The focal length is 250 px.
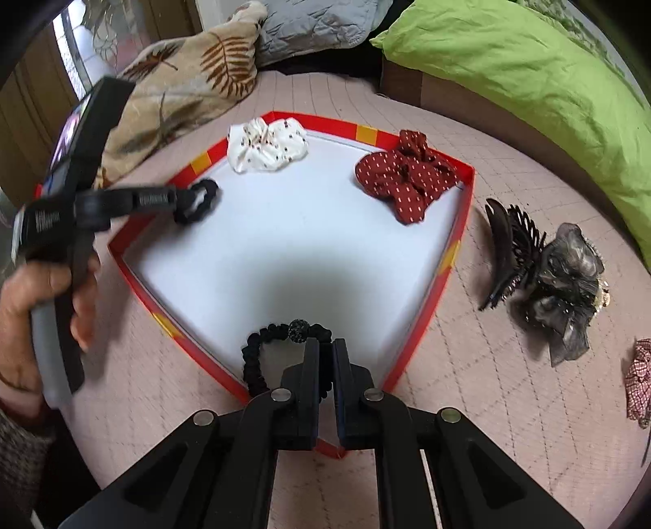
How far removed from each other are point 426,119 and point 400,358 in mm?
375

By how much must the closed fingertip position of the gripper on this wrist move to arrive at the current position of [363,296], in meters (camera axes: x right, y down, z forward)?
(0.027, -0.027, 0.033)

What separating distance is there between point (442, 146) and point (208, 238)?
0.988 feet

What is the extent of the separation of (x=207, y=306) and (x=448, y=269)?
0.543 feet

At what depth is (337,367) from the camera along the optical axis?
0.319 ft

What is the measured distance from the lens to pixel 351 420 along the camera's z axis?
0.071 m

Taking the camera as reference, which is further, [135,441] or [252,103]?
[252,103]

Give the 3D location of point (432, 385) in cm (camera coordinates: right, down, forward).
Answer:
(7.0, 6.6, 13.7)

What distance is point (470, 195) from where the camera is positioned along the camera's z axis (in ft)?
0.581

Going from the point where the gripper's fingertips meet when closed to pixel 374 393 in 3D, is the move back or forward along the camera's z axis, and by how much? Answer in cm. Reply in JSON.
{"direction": "back", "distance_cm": 5.0}

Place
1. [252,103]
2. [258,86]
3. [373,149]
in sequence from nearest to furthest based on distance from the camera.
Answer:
1. [373,149]
2. [252,103]
3. [258,86]

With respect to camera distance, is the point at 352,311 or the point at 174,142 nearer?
the point at 352,311

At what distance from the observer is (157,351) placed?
6.05 inches

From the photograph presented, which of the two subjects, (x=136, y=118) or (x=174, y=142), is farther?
(x=174, y=142)

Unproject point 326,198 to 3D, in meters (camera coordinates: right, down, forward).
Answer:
(0.005, -0.072, 0.209)

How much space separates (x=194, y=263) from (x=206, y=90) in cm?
34.2

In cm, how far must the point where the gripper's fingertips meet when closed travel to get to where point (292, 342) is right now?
2.8

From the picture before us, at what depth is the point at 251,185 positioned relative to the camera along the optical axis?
0.743 feet

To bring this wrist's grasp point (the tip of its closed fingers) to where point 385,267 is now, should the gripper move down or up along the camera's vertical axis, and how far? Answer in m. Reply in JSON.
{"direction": "up", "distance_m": 0.046}

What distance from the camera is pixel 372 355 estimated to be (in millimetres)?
143

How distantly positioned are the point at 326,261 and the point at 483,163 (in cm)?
25.9

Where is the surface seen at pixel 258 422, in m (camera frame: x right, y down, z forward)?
(-0.019, 0.042, 0.065)

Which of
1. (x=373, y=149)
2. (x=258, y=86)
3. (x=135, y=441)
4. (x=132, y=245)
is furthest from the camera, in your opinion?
(x=258, y=86)

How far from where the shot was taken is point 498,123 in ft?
0.927

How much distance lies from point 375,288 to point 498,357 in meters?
0.106

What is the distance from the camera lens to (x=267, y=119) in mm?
272

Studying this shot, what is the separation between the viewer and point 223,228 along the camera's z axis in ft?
0.661
